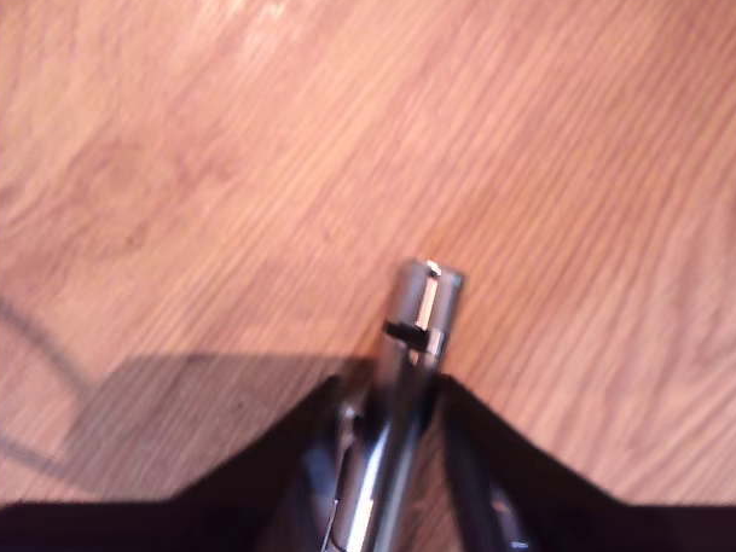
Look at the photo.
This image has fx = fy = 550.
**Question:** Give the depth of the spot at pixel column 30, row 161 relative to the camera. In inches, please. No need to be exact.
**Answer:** 5 in

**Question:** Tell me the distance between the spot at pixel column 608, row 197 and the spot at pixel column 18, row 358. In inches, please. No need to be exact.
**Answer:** 6 in

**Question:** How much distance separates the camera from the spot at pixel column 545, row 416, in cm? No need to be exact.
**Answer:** 15 cm

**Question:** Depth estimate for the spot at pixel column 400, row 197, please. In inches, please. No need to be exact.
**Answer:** 5 in

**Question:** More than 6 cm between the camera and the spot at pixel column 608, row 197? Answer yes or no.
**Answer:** yes

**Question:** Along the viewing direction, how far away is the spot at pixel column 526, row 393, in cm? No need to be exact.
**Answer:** 15 cm

